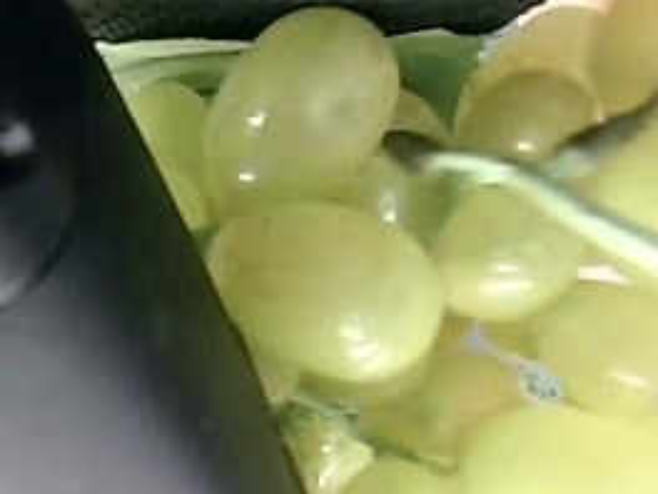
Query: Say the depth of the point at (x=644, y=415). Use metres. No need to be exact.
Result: Somewhere near 0.10 metres.
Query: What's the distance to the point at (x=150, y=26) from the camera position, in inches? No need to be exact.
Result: About 3 inches.
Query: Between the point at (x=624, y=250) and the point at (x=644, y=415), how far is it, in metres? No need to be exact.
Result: Roughly 0.02 metres.
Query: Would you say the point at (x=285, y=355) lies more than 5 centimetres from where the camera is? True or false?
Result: True
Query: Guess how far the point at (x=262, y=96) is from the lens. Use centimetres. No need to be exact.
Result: Maybe 9 centimetres.
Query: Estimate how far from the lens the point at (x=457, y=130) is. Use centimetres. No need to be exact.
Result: Around 10 centimetres.
